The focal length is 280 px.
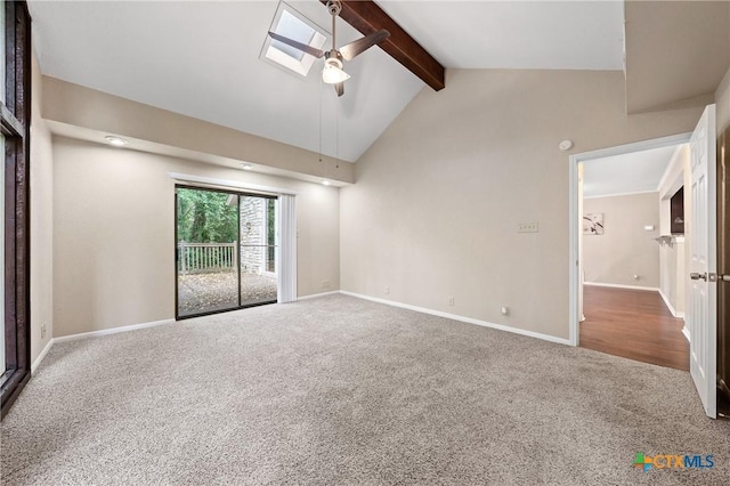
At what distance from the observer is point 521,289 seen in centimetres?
356

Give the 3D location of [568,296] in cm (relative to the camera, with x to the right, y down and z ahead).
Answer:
(235, 61, 320)

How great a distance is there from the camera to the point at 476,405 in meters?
2.01

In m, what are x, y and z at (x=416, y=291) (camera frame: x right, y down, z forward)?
(0.89, 0.83, 4.75)

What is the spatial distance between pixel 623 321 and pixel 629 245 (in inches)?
177

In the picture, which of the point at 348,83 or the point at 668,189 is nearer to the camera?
the point at 348,83

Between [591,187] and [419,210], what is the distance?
5458 millimetres

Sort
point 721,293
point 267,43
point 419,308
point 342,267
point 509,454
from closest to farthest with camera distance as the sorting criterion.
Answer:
point 509,454
point 721,293
point 267,43
point 419,308
point 342,267

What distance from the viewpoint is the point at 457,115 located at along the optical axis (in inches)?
165

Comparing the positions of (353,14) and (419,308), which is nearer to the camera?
(353,14)

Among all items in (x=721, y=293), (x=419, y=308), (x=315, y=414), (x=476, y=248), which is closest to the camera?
(x=315, y=414)

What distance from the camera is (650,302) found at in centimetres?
543

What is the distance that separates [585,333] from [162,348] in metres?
5.14

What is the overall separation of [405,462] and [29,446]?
2158 mm

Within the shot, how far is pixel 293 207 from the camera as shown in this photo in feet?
18.1

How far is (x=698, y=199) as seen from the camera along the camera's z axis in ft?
7.16

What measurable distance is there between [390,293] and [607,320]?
3368 millimetres

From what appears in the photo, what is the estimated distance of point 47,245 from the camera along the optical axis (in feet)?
10.1

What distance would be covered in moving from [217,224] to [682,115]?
6153 millimetres

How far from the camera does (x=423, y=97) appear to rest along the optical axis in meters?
4.62

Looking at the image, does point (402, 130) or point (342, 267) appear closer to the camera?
point (402, 130)

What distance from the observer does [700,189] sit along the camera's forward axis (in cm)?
212

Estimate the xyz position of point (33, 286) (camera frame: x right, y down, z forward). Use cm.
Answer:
(-315, 42, 264)
